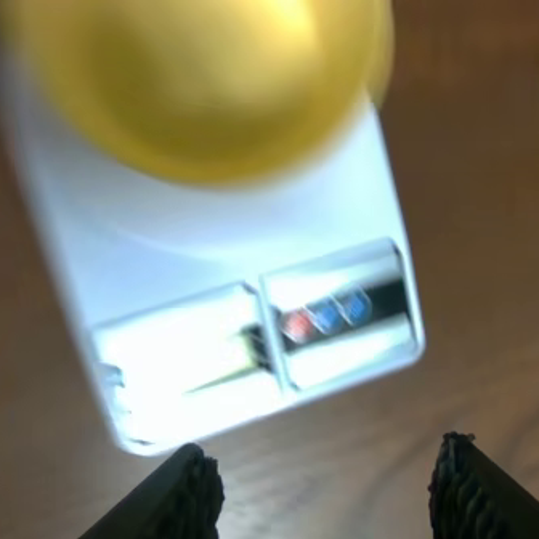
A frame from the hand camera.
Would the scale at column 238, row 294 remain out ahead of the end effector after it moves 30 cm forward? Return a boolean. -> false
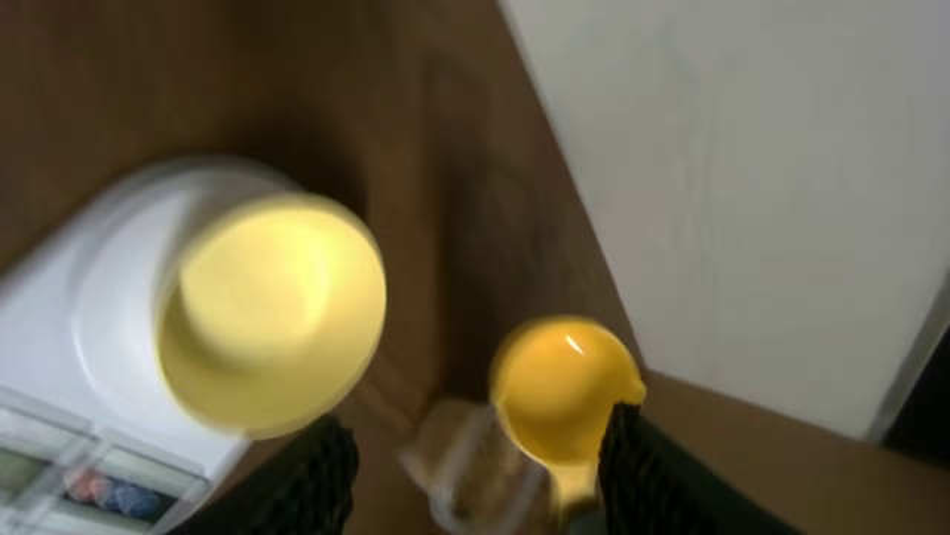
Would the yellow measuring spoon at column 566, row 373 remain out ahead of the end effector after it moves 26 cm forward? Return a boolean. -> false
